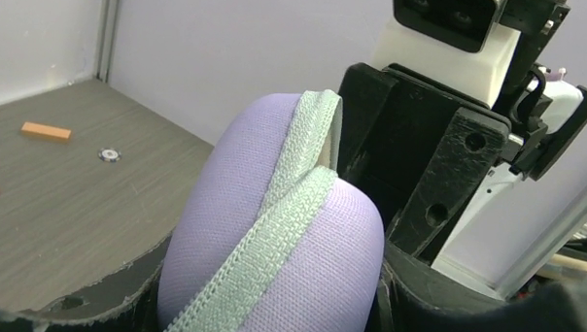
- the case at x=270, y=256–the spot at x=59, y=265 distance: 573 mm
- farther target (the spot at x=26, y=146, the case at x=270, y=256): the spot at x=26, y=146
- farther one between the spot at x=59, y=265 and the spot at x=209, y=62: the spot at x=209, y=62
